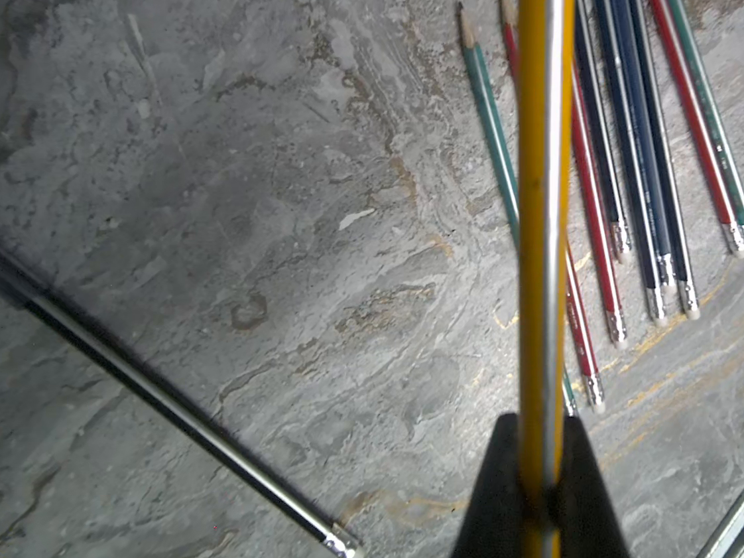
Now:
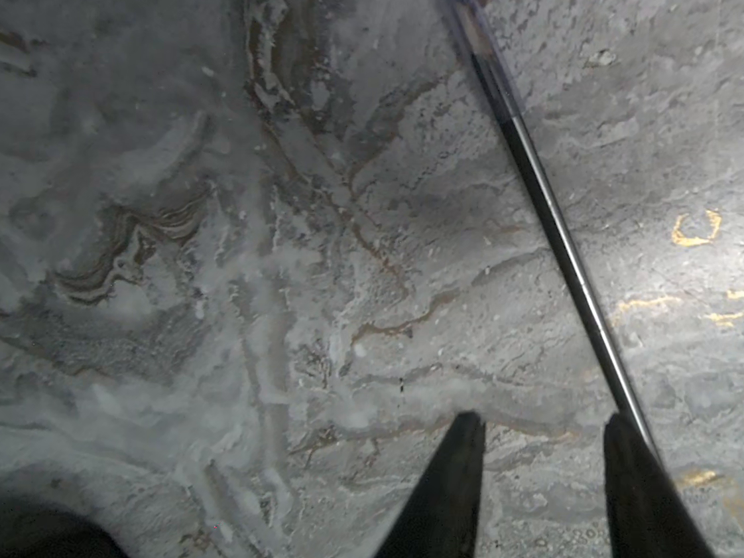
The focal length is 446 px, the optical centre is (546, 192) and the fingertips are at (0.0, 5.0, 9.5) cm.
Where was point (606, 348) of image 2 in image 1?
[216, 447]
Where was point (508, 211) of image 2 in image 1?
[79, 371]
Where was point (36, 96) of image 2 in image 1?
out of view
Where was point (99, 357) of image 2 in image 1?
out of view
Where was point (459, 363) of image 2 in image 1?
[88, 532]
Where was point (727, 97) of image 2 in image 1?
[224, 215]
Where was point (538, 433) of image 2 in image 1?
[200, 551]
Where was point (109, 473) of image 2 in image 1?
out of view
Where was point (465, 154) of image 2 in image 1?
[14, 343]
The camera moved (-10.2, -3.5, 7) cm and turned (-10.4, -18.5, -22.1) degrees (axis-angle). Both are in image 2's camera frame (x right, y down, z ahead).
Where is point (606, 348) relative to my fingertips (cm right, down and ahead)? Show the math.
Same point in image 1: (216, 447)
Lens distortion: small
Without the rotation = (216, 447) rotated by (10.4, 18.5, 22.1) degrees = (370, 233)
Parallax in x = 370 - 606 = -236 px
Pixels from centre = 370 - 546 = -176 px
Depth = (focal length × move right - pixels from centre × move ahead) / parallax = (446 × (-10.2) - (-176) × 7) / (-236) = (-4549.2 - (-1232)) / (-236) = -3317.2 / (-236) = 14.1 cm
Right of the camera ≈ 1.9 cm
Down from the camera ≈ 4.6 cm
Offset = (right, down, depth) - fingertips = (1.9, 4.6, 14.1) - (0.0, 5.0, 9.5) = (1.9, -0.4, 4.6) cm
Between the fingers? no
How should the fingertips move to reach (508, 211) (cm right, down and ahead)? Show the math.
Same point in image 1: (79, 371)
Lens distortion: small
Without the rotation = (79, 371) rotated by (10.4, 18.5, 22.1) degrees = (304, 137)
Parallax in x = 304 - 508 = -204 px
Pixels from centre = 304 - 546 = -242 px
Depth = (focal length × move right - pixels from centre × move ahead) / parallax = (446 × (-10.2) - (-242) × 7) / (-204) = (-4549.2 - (-1694)) / (-204) = -2855.2 / (-204) = 14.0 cm
Right of the camera = (x - centre x) × depth / focal length = (508 - 546) × 14.0 / 446 = -1.2 cm
Down from the camera = (y - centre y) × depth / focal length = (211 - 192) × 14.0 / 446 = 0.6 cm
Offset = (right, down, depth) - fingertips = (-1.2, 0.6, 14.0) - (0.0, 5.0, 9.5) = (-1.2, -4.4, 4.5) cm
Between the fingers? no
